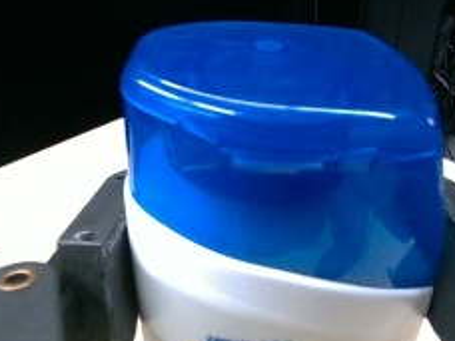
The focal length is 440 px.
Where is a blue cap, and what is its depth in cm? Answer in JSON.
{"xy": [282, 116], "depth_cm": 5.7}
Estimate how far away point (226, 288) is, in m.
0.066
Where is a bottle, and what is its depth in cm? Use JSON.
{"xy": [284, 212], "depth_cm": 6.1}
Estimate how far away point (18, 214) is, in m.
0.452
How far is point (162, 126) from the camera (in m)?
0.061
